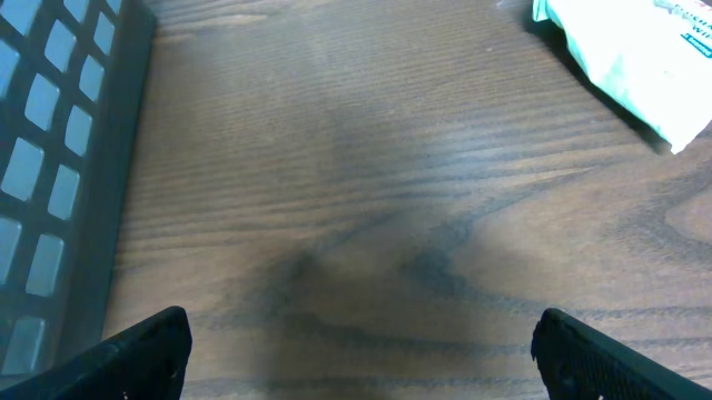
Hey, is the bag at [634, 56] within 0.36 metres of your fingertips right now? yes
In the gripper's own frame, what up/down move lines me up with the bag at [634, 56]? up 0.058 metres
